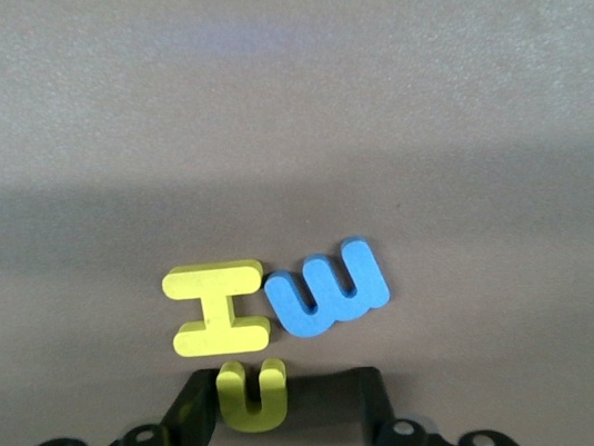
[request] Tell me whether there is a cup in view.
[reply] No, there is no cup in view.
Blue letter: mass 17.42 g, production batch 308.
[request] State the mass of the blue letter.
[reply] 17.42 g
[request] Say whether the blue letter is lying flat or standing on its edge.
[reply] The blue letter is lying flat on the surface.
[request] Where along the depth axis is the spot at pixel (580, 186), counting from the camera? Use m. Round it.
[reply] Approx. 0.14 m.
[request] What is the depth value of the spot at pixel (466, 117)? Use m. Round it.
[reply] Approx. 0.13 m.
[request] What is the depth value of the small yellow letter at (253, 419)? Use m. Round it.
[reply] Approx. 0.15 m.
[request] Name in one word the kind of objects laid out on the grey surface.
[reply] Letters
